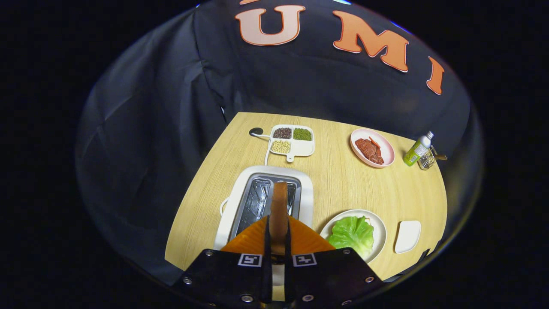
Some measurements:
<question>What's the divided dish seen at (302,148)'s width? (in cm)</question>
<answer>~14.7 cm</answer>
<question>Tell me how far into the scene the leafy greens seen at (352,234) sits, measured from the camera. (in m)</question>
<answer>~0.237 m</answer>
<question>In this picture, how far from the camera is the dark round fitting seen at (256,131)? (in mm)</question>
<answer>~525 mm</answer>
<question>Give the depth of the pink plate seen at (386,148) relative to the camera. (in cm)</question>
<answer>~46.1 cm</answer>
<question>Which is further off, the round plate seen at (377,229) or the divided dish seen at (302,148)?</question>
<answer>the divided dish</answer>
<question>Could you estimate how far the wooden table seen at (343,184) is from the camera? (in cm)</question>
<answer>~37.2 cm</answer>
